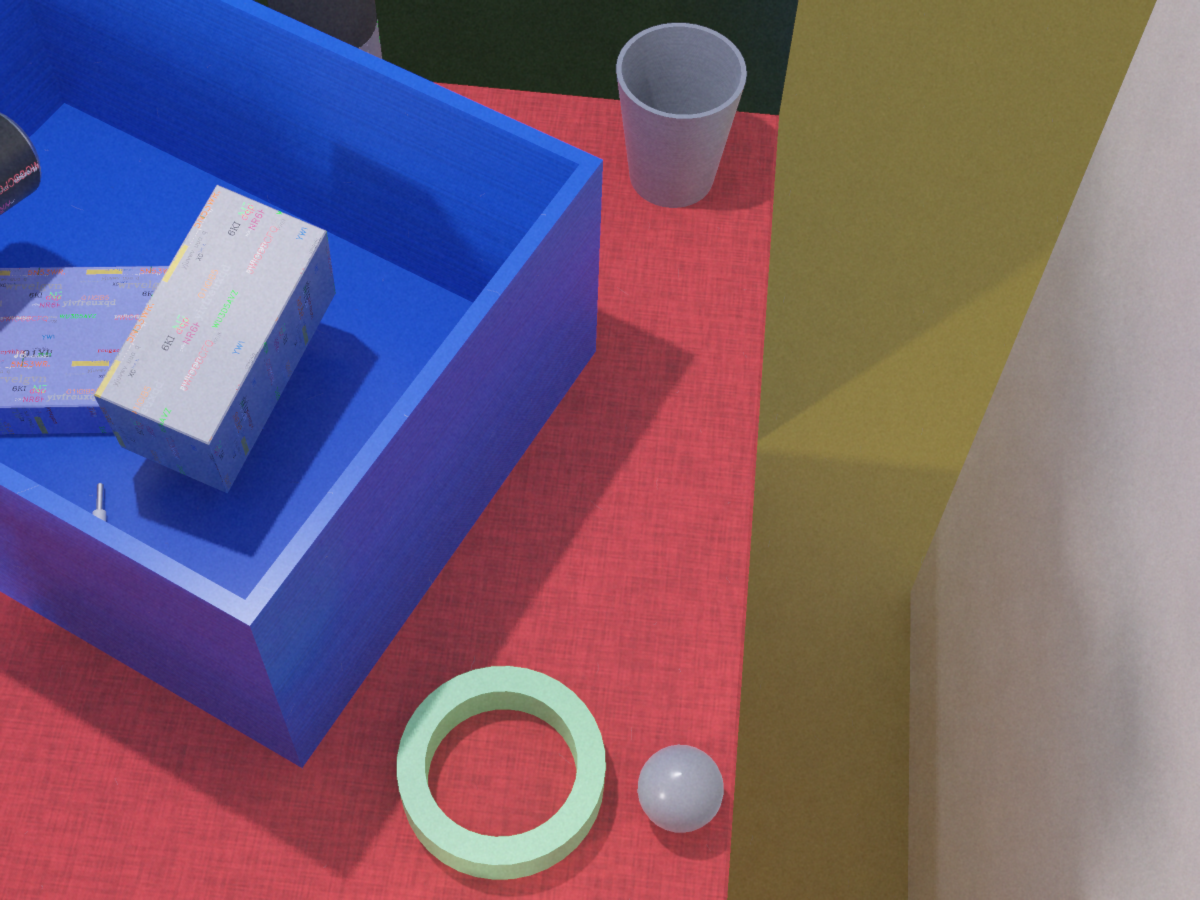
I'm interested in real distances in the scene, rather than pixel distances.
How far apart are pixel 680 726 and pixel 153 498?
0.318m

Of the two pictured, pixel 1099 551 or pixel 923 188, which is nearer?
pixel 1099 551

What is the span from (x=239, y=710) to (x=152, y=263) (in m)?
0.318

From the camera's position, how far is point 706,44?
99.3 centimetres

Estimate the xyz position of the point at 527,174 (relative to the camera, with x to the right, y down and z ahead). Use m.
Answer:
(-0.038, -0.144, 0.861)

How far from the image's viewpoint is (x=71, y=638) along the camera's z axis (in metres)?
0.874

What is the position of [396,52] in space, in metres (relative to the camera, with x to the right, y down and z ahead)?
(-0.155, -0.303, 1.257)

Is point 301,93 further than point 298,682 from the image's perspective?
Yes

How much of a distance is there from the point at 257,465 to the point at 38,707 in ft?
0.575

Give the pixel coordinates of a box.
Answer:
(219, 339)

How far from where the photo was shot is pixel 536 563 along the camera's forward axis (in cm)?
90.4

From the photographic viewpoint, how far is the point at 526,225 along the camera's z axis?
0.898 m

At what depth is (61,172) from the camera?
3.396 ft

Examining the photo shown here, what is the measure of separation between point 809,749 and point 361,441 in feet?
2.513

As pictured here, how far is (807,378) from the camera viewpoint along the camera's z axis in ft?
5.853

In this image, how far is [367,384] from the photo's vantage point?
95.8 centimetres

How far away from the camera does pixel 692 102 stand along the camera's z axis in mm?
1031

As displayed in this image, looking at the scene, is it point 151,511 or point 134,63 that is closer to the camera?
point 151,511
